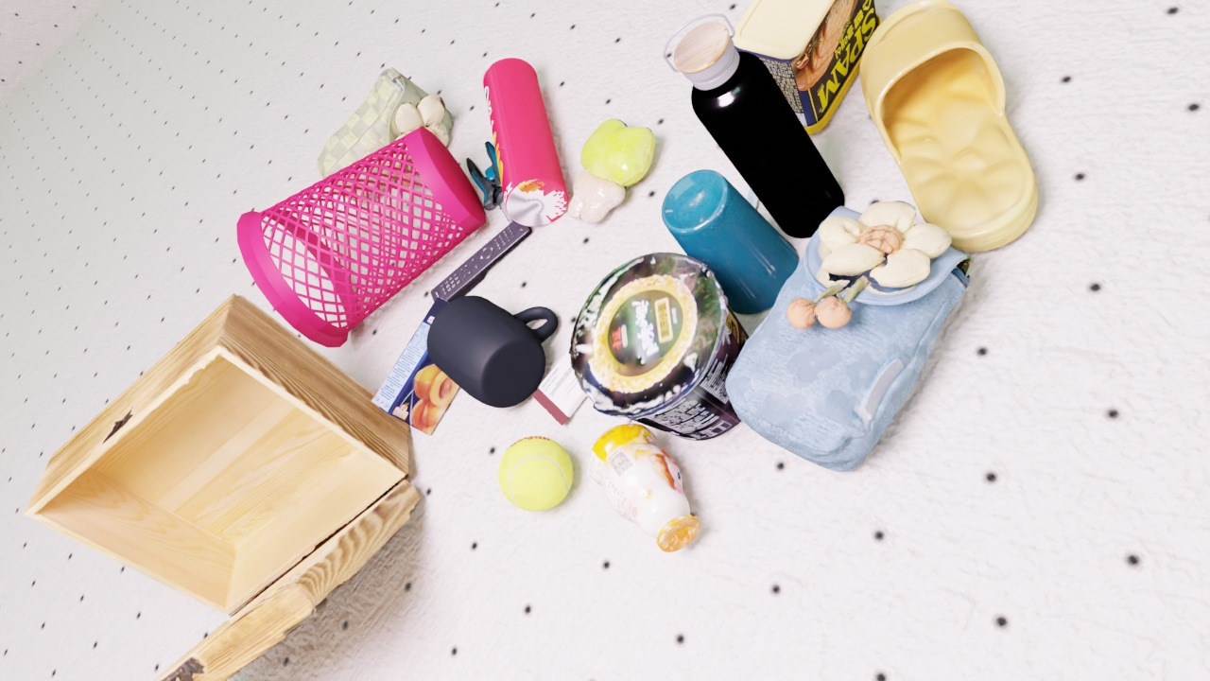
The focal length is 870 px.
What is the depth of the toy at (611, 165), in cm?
89.2
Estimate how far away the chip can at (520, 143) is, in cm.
97.8
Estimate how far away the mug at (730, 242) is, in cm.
71.1
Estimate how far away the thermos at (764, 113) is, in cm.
67.0
